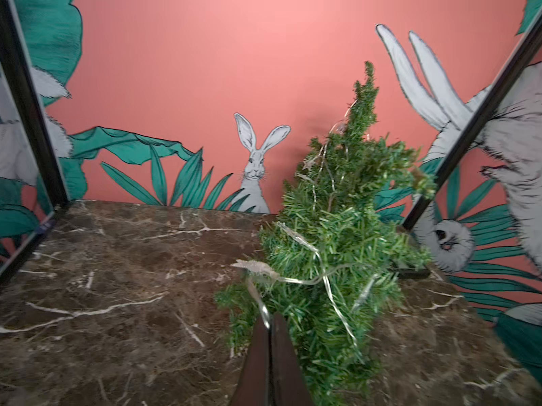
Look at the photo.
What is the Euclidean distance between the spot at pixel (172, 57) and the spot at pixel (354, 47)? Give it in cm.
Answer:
44.8
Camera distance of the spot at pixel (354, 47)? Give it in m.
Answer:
0.575
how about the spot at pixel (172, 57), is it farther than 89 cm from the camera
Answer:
No
